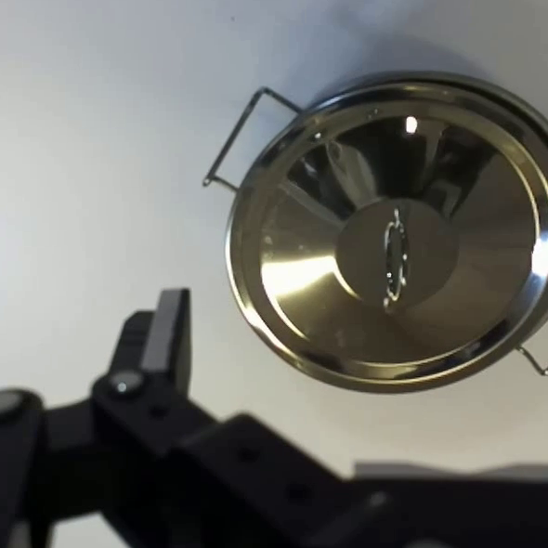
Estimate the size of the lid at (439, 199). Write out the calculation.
Physical size ≈ 10.5 cm
Endpoints: (282, 356), (531, 108)
Size in the image = sqrt((531 - 282)^2 + (356 - 108)^2) = 351 px
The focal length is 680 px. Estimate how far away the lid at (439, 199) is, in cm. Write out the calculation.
Distance = focal length * physical size / size in the image = 680 * 10.5 / 351 = 20.3 cm
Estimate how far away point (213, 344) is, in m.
0.27
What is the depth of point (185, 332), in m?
0.14
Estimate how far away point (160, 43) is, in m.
0.22
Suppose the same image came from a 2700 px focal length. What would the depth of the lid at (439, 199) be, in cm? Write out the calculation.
Distance = focal length * physical size / size in the image = 2700 * 10.5 / 351 = 80.8 cm
